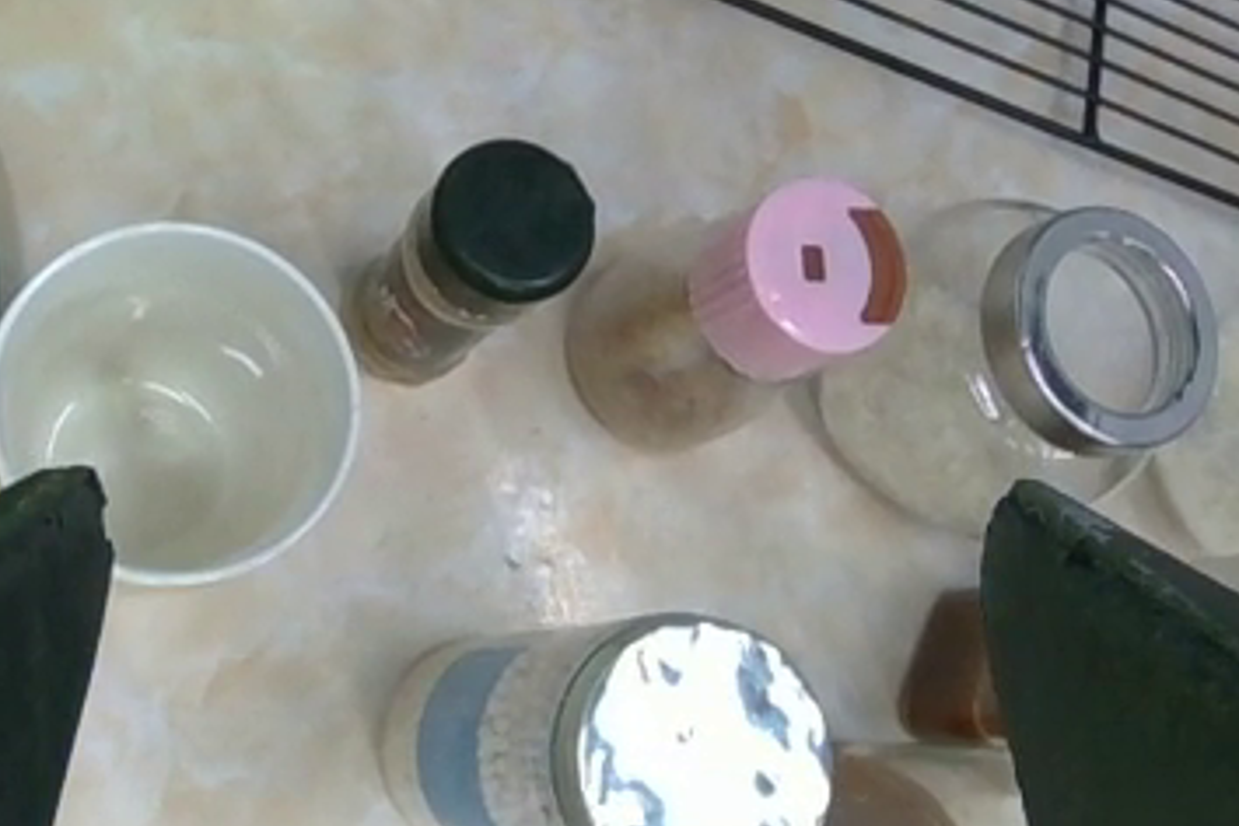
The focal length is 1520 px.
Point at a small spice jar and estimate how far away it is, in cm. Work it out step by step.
Position in the image: (488, 253)
Edges: (420, 199), (506, 322)
Apparent size = √((506 - 420)² + (322 - 199)²) = 150 px
Actual size ≈ 3.7 cm
Depth = focal length × actual size / apparent size = 1520 × 3.7 / 150 = 37.5 cm
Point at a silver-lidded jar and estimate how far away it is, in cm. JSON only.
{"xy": [600, 750], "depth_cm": 29.2}
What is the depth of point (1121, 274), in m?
0.42
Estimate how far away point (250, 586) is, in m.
0.42
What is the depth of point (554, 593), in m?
0.45
